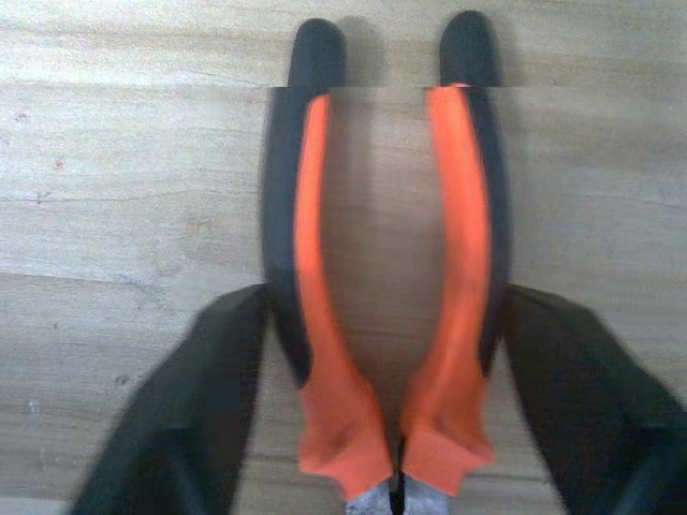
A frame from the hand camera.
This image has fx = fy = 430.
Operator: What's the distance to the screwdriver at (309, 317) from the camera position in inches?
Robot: not visible
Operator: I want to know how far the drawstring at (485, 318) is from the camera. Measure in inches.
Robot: drawstring not found
